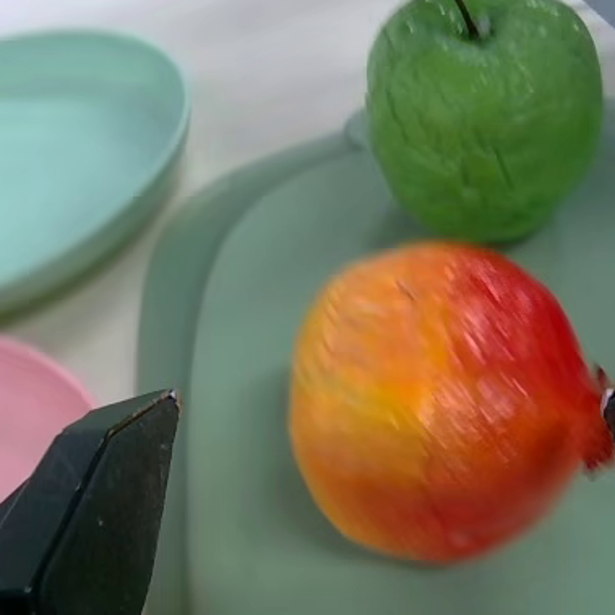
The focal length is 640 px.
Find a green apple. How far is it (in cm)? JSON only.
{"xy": [487, 90], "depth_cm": 16.5}
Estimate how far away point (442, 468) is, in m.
0.117
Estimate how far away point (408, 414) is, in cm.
11.5
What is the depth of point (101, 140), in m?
0.286
